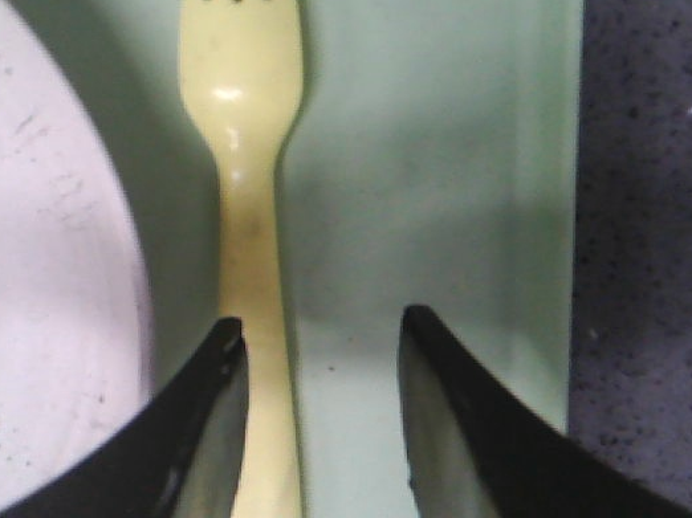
forward end effector travel left to the fork at 240,37:
1.6 inches
claw tip to the plate at 25,315 distance:
2.9 inches
the fork at 240,37 L/R of the jaws:
left
